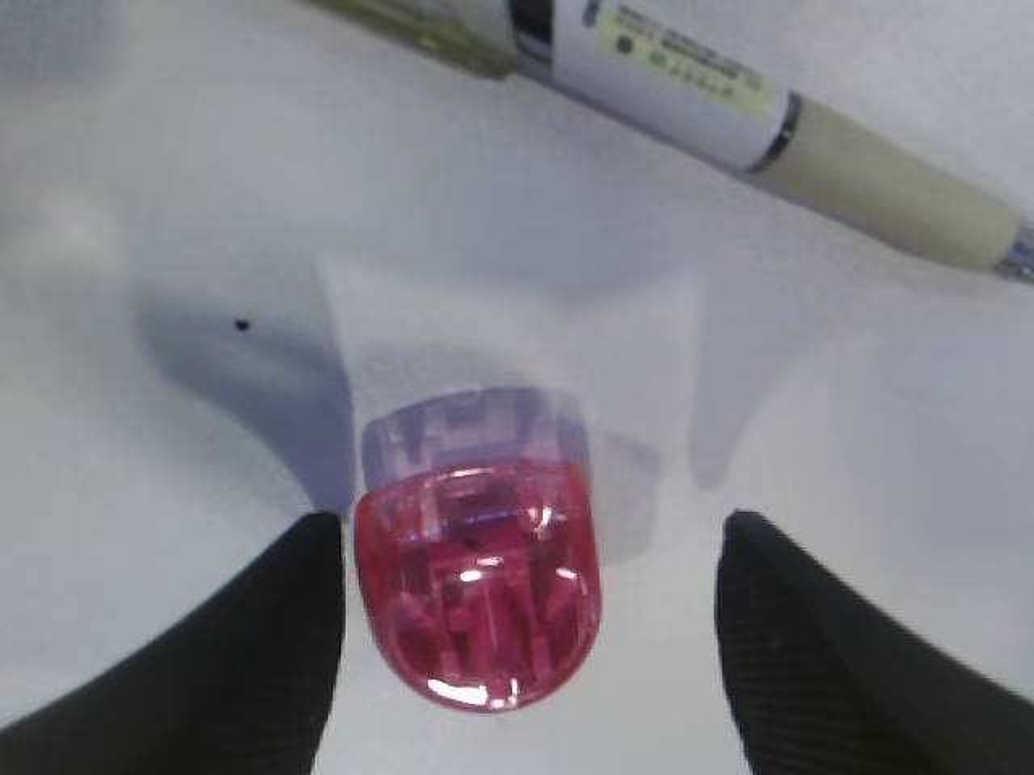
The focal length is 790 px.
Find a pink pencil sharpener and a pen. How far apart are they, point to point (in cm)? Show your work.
Pink pencil sharpener: at (475, 541), depth ≈ 11.9 cm
Pen: at (601, 52), depth ≈ 9.7 cm
Difference across the image ≈ 6.7 cm
Depth difference = 11.9 - 9.7 = 2.2 cm
Total distance = sqrt(difference across the image^2 + depth difference^2) = sqrt(6.7^2 + 2.2^2) = 7.1 cm
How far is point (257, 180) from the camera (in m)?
0.110
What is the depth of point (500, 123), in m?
0.109
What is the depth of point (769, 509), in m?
0.139
